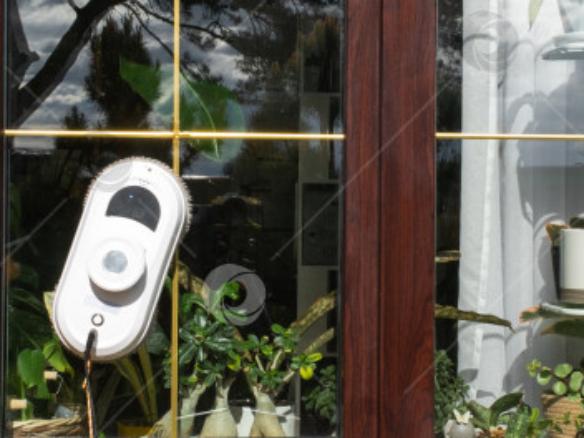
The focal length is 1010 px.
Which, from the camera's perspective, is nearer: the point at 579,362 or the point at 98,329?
the point at 98,329

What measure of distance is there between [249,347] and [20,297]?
0.47 meters

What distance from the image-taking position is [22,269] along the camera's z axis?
2.03m

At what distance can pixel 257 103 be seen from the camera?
81.3 inches

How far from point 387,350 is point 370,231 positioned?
24 cm

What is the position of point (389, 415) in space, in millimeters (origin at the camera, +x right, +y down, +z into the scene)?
(194, 391, 2013)

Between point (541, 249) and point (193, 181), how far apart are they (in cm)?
76

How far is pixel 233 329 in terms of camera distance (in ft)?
6.83

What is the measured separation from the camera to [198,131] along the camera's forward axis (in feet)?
6.73

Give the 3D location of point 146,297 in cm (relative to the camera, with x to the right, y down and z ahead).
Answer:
(-26, 14, 181)

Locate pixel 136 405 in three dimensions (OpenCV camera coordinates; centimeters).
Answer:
(-31, 38, 206)

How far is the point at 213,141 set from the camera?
2055mm

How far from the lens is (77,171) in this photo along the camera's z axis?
2.04 metres

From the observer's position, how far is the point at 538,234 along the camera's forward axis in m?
2.15

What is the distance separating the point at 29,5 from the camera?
204 centimetres

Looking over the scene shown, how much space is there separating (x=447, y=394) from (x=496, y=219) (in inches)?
14.9

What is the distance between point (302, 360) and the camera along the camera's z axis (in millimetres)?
2064

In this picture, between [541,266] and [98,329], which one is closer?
[98,329]

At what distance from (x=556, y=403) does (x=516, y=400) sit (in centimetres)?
8

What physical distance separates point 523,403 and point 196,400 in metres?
0.69
